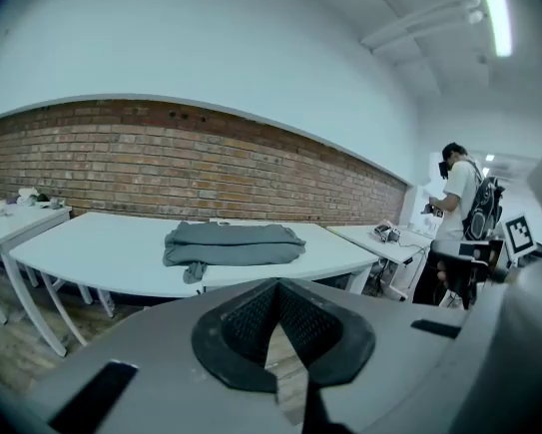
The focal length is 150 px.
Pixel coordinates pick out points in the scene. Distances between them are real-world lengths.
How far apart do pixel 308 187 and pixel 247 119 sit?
2.316 ft

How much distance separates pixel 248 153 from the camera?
94.5 cm

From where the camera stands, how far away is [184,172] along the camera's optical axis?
2.697 ft

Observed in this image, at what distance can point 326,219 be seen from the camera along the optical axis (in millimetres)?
1386

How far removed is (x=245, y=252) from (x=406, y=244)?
3.721ft

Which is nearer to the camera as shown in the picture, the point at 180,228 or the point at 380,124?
the point at 180,228

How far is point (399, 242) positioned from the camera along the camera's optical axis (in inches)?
35.28

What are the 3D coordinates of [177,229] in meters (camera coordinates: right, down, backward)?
(-0.437, 0.065, -0.640)

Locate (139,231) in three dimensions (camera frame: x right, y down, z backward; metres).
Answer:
(-0.609, 0.078, -0.572)

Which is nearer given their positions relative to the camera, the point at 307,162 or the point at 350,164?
the point at 307,162

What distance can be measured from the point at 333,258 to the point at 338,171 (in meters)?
0.982

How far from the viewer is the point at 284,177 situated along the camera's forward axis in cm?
109.7

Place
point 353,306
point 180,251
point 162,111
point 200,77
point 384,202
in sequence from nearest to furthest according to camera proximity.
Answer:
point 353,306, point 180,251, point 200,77, point 162,111, point 384,202

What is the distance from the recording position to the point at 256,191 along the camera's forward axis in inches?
40.93

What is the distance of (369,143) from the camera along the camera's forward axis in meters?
1.203

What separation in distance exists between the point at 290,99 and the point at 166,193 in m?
0.992

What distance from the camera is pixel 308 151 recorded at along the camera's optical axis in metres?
1.118

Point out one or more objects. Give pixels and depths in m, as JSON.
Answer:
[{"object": "garment", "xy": [234, 242], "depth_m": 0.585}]
